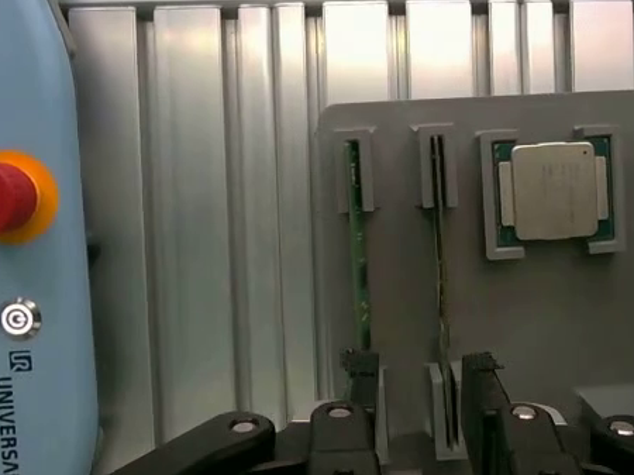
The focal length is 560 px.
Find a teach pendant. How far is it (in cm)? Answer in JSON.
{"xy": [20, 272], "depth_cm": 22.3}
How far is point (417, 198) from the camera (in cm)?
25.9
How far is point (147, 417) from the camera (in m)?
0.26
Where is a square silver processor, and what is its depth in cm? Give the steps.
Location: (552, 193)
Endpoints: (553, 142), (557, 238)
Size in pixels = sqrt((557 - 553)^2 + (238 - 142)^2) = 96 px
Actual size: about 4.3 cm
Depth = focal length * actual size / size in pixels = 560 * 4.3 / 96 = 25.1 cm
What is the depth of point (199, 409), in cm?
26.4
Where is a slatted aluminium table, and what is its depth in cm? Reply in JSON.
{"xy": [202, 205], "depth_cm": 26.3}
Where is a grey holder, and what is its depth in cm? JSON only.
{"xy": [400, 152], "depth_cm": 25.9}
